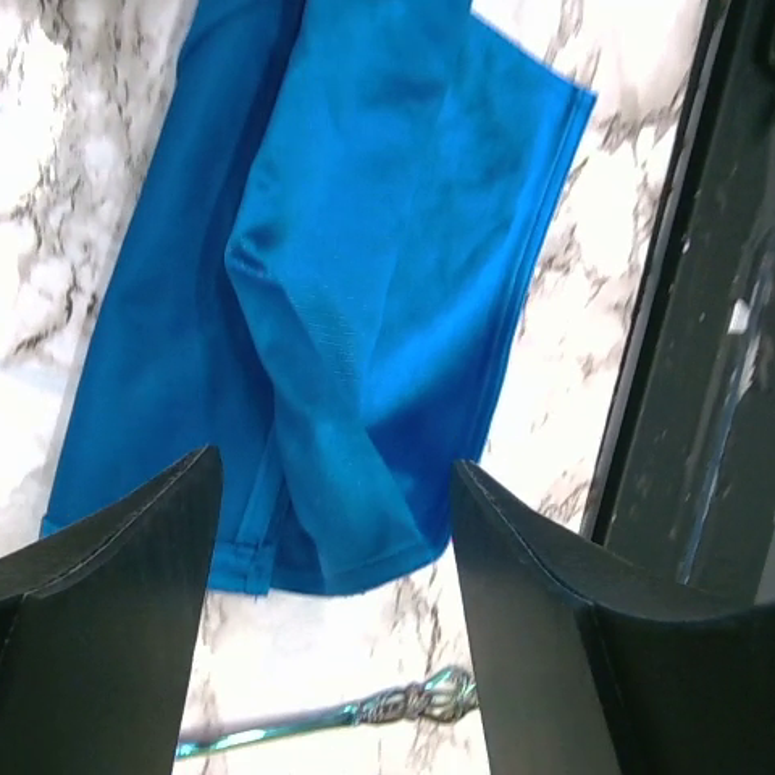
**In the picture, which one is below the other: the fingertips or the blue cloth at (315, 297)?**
The fingertips

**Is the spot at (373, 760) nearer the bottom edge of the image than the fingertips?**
Yes

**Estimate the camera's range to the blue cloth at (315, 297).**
Approximately 20.8 cm

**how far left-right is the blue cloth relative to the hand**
Left by 0.7 cm

